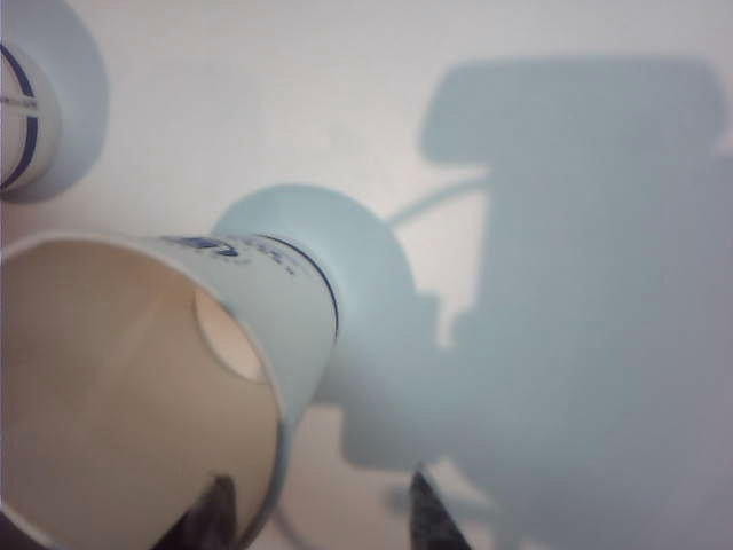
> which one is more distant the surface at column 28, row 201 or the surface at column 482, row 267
The surface at column 28, row 201 is further.
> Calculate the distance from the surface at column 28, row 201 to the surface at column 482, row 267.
Straight line: 167 mm.
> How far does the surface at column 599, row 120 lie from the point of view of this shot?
153 mm or so.
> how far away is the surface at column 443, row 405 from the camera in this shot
Approximately 179 mm.
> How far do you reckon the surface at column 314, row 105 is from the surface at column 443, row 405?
Around 109 mm, point to point.
